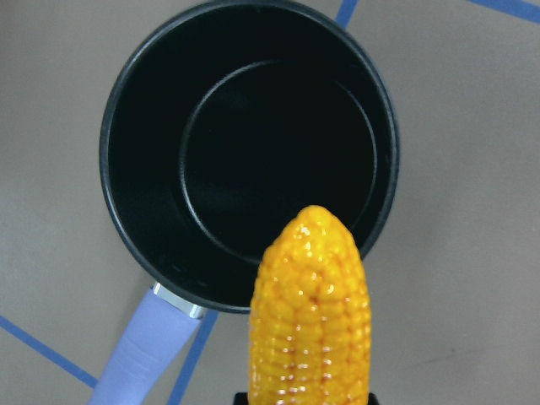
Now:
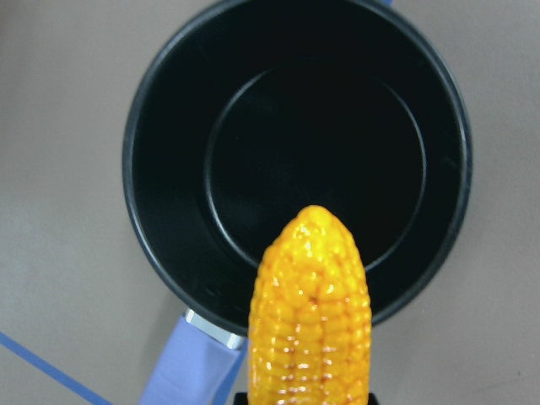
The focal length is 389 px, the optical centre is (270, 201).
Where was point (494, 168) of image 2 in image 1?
[437, 167]
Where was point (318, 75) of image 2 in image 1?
[285, 76]
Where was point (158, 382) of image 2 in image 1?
[126, 346]
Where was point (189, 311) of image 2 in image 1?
[156, 284]
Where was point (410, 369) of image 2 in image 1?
hidden
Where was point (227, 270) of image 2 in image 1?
[195, 250]
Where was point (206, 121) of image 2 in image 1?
[181, 113]
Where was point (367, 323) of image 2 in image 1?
moved
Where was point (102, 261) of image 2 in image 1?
[82, 241]
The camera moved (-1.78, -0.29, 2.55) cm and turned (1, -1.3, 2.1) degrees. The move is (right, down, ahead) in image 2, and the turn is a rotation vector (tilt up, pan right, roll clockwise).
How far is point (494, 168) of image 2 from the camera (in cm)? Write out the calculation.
Match in image 1: (437, 167)
Lens distortion: small
With the camera's turn undone = (437, 167) rotated by (-1, 1.3, -2.1) degrees = (446, 167)
Parallax in x = 446 - 494 = -48 px
Pixels from centre = 446 - 270 = 176 px
Depth = (focal length * move right - pixels from centre * move ahead) / parallax = (389 * (-1.78) - 176 * 2.55) / (-48) = (-692.42 - 448.8) / (-48) = -1141.22 / (-48) = 23.8 cm
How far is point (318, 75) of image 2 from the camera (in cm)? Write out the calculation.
Match in image 1: (285, 76)
Lens distortion: small
With the camera's turn undone = (285, 76) rotated by (-1, 1.3, -2.1) degrees = (289, 83)
Parallax in x = 289 - 318 = -29 px
Pixels from centre = 289 - 270 = 19 px
Depth = (focal length * move right - pixels from centre * move ahead) / parallax = (389 * (-1.78) - 19 * 2.55) / (-29) = (-692.42 - 48.45) / (-29) = -740.87 / (-29) = 25.5 cm
